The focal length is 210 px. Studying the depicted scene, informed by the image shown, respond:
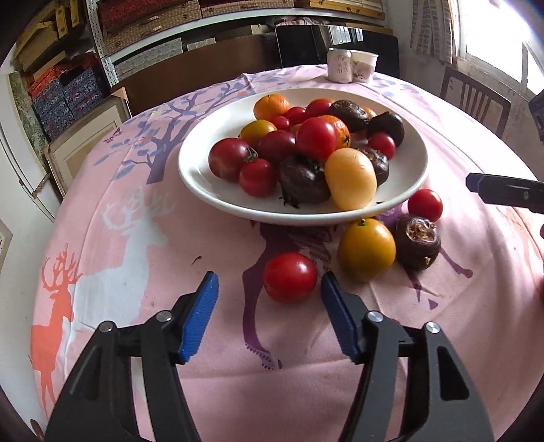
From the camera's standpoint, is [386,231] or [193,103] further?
[193,103]

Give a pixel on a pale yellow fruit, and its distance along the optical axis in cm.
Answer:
(350,179), 12.0 cm

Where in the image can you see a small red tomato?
[425,205]

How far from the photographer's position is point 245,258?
14.4cm

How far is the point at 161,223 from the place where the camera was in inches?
6.89

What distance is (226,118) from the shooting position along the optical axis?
250 millimetres

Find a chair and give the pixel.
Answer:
[476,99]

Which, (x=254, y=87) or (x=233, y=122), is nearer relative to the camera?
(x=233, y=122)

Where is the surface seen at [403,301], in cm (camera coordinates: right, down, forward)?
(8.7, 5.0, 10.9)

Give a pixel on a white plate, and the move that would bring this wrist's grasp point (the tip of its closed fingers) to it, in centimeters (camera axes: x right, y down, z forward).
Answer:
(204, 177), offset (-5.8, -7.7, 5.0)

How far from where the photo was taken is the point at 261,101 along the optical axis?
0.730ft

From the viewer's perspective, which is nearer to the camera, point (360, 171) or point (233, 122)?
point (360, 171)

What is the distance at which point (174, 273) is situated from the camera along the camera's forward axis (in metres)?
0.142

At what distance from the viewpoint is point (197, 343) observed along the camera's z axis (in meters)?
0.075

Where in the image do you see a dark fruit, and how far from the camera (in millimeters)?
(417, 242), 112 millimeters

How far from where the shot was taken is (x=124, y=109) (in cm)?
77.5

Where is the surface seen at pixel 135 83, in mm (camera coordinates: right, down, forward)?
(-715, -755, 759)

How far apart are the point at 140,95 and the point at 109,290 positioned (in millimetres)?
1152

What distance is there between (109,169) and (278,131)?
29.7cm

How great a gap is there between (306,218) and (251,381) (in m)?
0.099

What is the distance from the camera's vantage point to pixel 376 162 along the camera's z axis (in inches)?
5.93

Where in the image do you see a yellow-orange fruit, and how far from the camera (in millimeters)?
(366, 250), 103 millimeters

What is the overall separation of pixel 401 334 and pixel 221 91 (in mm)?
542
